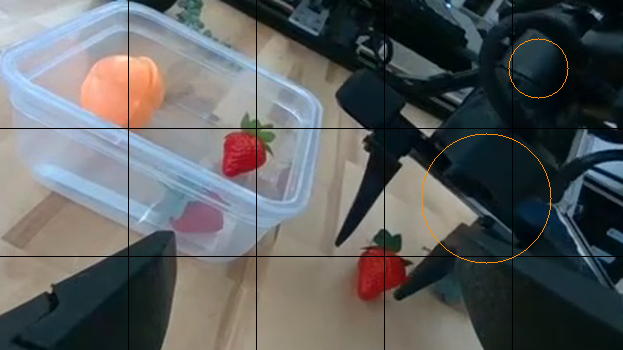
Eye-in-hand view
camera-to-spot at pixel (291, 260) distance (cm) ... 31.7
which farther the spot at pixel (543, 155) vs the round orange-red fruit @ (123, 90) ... round orange-red fruit @ (123, 90)
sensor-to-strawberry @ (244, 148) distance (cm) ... 32.9
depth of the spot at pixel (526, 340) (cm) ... 8.6
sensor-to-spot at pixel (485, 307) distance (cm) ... 9.8
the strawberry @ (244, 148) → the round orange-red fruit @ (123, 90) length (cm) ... 8.8
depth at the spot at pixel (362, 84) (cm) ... 30.1
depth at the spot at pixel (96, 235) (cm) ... 25.2
